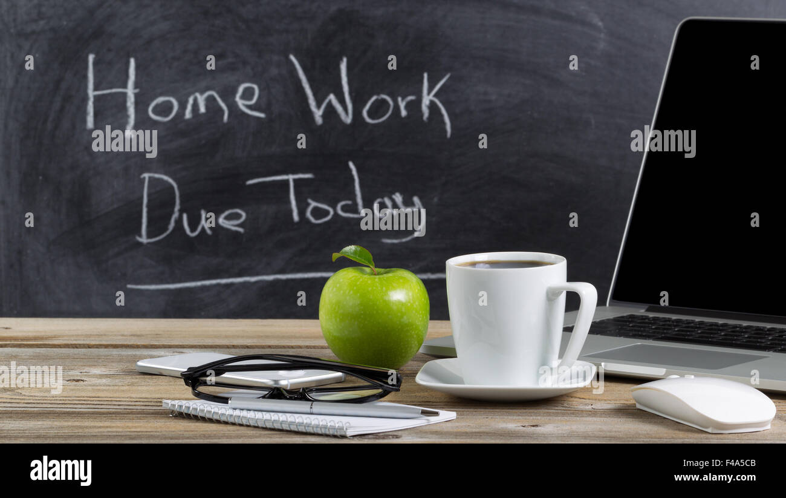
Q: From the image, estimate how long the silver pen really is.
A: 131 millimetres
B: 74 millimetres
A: A
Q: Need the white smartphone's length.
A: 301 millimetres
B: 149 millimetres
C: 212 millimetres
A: B
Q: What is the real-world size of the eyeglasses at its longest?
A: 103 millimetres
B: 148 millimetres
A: B
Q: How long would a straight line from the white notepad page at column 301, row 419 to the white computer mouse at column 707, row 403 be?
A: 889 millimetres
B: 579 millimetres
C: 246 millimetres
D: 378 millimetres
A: C
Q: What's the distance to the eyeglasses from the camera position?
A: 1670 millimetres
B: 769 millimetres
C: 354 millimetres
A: B
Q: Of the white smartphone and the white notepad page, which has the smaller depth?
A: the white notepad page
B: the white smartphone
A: A
